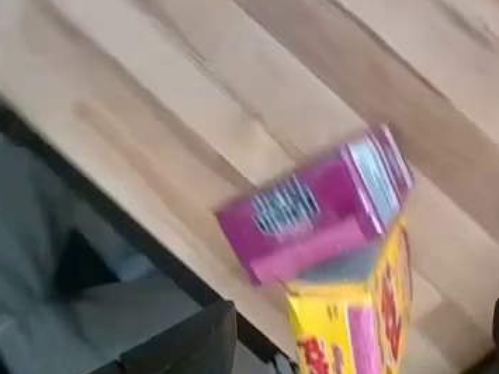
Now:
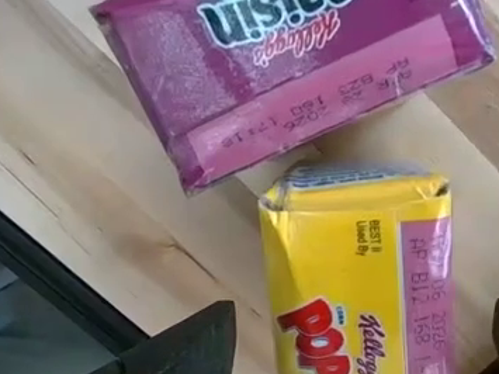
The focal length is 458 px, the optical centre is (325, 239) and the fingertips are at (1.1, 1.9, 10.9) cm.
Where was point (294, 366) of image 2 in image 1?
[304, 364]
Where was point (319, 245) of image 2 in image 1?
[311, 312]
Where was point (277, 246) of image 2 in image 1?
[293, 312]
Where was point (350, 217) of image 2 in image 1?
[324, 301]
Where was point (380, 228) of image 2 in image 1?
[337, 307]
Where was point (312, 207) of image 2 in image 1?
[308, 296]
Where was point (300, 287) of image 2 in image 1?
[304, 329]
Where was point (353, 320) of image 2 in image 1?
[328, 346]
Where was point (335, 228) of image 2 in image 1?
[318, 305]
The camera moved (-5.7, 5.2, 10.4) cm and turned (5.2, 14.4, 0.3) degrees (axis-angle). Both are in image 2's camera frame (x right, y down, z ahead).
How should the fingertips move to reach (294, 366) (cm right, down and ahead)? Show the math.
Same point in image 1: (304, 364)
Lens distortion: small
Without the rotation = (304, 364) rotated by (-5.2, -14.4, -0.3) degrees = (183, 417)
Parallax in x = 183 - 294 = -111 px
Pixels from centre = 183 - 325 = -142 px
Depth = (focal length * move right - pixels from centre * move ahead) / parallax = (458 * (-5.7) - (-142) * 10.4) / (-111) = (-2610.6 - (-1476.8)) / (-111) = -1133.8 / (-111) = 10.2 cm
Right of the camera = (x - centre x) * depth / focal length = (294 - 325) * 10.2 / 458 = -0.7 cm
Down from the camera = (y - centre y) * depth / focal length = (366 - 239) * 10.2 / 458 = 2.8 cm
Offset = (right, down, depth) - fingertips = (-0.7, 2.8, 10.2) - (1.1, 1.9, 10.9) = (-1.8, 0.9, -0.7) cm
Is that point where the fingertips would close? yes
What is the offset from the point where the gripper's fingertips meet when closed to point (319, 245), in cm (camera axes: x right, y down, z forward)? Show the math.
Same point in image 1: (311, 312)
Lens distortion: small
Without the rotation = (311, 312) rotated by (-5.2, -14.4, -0.3) degrees = (191, 360)
Parallax in x = 191 - 319 = -128 px
Pixels from centre = 191 - 325 = -134 px
Depth = (focal length * move right - pixels from centre * move ahead) / parallax = (458 * (-5.7) - (-134) * 10.4) / (-128) = (-2610.6 - (-1393.6)) / (-128) = -1217 / (-128) = 9.5 cm
Right of the camera = (x - centre x) * depth / focal length = (319 - 325) * 9.5 / 458 = -0.1 cm
Down from the camera = (y - centre y) * depth / focal length = (245 - 239) * 9.5 / 458 = 0.1 cm
Offset = (right, down, depth) - fingertips = (-0.1, 0.1, 9.5) - (1.1, 1.9, 10.9) = (-1.2, -1.8, -1.4) cm
Is that point where the fingertips would close? no
